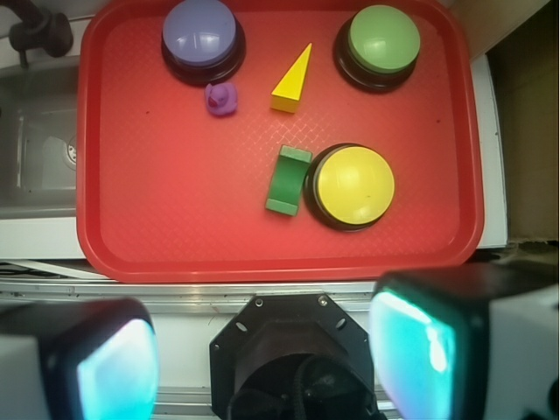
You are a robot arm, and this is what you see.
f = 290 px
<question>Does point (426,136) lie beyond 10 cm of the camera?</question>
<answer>yes</answer>
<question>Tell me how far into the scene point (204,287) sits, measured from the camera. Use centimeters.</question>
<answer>27.8 cm</answer>
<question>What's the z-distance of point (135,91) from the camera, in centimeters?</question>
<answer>29.0 cm</answer>
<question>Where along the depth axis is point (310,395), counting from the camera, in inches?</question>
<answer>7.2 in</answer>
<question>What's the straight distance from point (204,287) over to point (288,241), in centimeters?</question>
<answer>9.3 cm</answer>
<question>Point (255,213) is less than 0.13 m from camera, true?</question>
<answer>no</answer>
